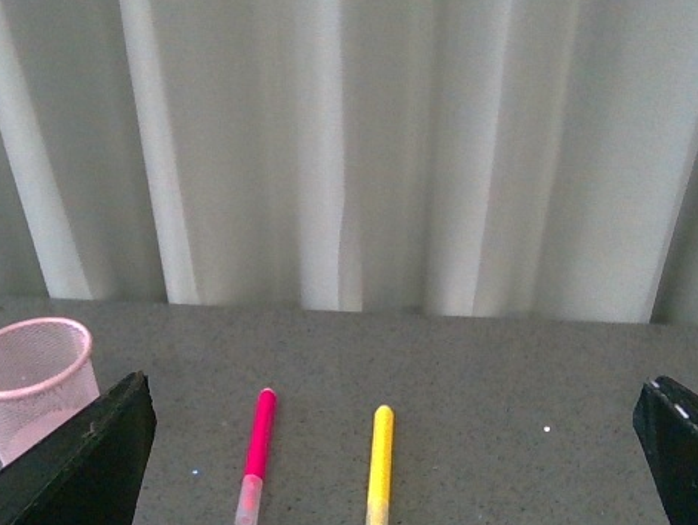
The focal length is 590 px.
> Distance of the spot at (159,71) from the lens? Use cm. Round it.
It's roughly 52 centimetres from the lens.
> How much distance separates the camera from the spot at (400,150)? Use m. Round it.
The camera is 0.60 metres from the spot at (400,150).
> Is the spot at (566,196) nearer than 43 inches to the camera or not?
yes
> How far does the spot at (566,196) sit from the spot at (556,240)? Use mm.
That's roughly 52 millimetres.
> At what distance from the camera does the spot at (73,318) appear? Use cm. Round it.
63 centimetres from the camera.
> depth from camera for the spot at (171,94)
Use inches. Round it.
Somewhere near 21 inches.
